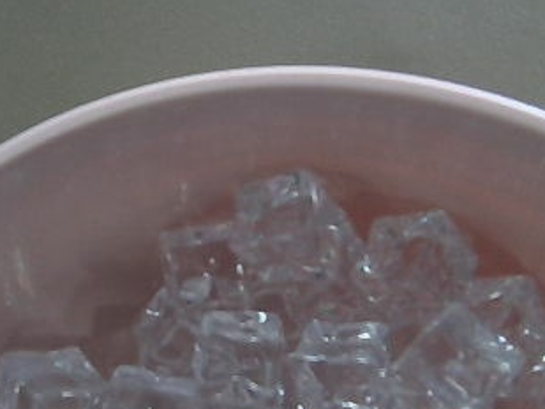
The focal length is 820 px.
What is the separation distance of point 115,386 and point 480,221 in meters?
0.091

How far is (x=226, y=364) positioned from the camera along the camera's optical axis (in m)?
0.187

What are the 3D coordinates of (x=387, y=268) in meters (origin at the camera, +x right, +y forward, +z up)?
(0.025, 0.183, -0.014)

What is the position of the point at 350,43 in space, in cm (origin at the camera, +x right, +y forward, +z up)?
(2.1, 23.0, 4.5)

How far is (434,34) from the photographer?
22.8 cm

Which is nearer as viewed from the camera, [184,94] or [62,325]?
[184,94]

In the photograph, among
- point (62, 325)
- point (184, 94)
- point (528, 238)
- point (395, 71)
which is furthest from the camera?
point (395, 71)

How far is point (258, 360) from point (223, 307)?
0.015 metres

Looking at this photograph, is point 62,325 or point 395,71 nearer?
point 62,325

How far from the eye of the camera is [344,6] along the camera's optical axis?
0.231m

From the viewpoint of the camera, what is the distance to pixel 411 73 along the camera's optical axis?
0.228 metres

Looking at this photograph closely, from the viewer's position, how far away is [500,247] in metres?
0.175

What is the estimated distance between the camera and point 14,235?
0.155 meters

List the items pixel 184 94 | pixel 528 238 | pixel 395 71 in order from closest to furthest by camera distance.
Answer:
pixel 184 94 → pixel 528 238 → pixel 395 71

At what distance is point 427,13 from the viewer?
0.228m

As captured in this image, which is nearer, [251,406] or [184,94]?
[184,94]

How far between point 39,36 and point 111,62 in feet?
0.080

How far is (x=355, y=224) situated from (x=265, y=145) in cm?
3.6

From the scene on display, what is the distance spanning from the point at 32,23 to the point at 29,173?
11.4 centimetres

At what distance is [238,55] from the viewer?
0.765 feet

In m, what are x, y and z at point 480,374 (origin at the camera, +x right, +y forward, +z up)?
(0.044, 0.178, -0.036)

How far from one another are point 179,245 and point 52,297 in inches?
1.25

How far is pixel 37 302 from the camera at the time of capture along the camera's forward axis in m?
0.183
